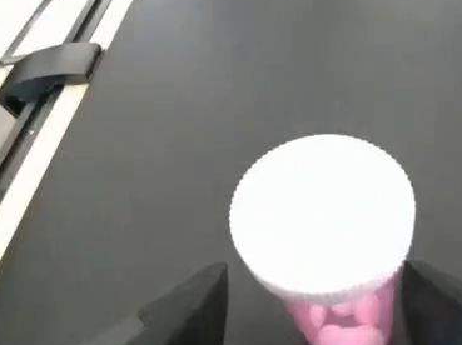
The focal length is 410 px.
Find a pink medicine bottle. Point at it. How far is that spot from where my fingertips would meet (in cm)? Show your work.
Where the fingertips would meet: pixel (315, 277), depth ≈ 10.9 cm
Pink medicine bottle: pixel (326, 236), depth ≈ 6.0 cm
Forward = object depth - fingertip depth = 6.0 - 10.9 = -4.9 cm
Right of the fingertips ≈ -0.3 cm
Down from the fingertips ≈ -1.4 cm
Total distance = √(forward² + right² + down²) = √((-4.9)² + (-0.3)² + (-1.4)²) = 5.1 cm
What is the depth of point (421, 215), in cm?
12.2
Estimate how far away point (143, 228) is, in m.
0.14
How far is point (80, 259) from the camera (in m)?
0.14
